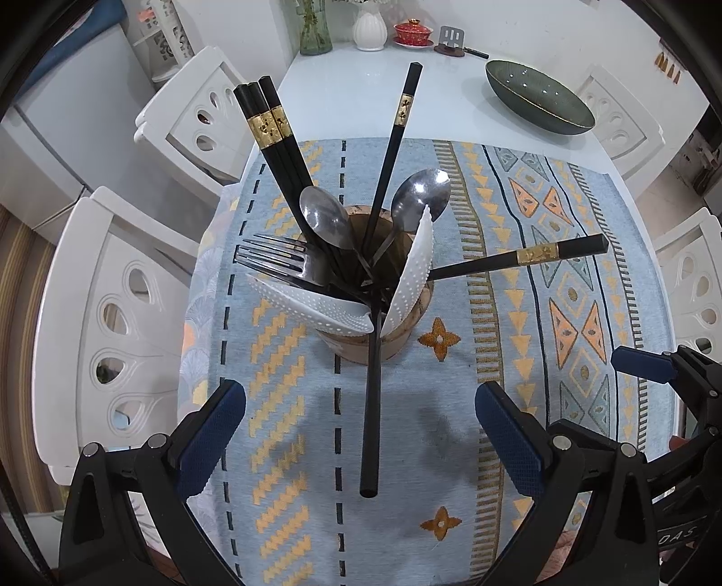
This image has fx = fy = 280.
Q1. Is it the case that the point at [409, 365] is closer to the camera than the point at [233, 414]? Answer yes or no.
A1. no

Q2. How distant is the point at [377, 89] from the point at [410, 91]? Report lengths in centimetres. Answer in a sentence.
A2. The vector from the point at [410, 91] to the point at [377, 89] has a length of 46.7 cm.

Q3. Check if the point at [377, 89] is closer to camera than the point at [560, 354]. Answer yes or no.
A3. no

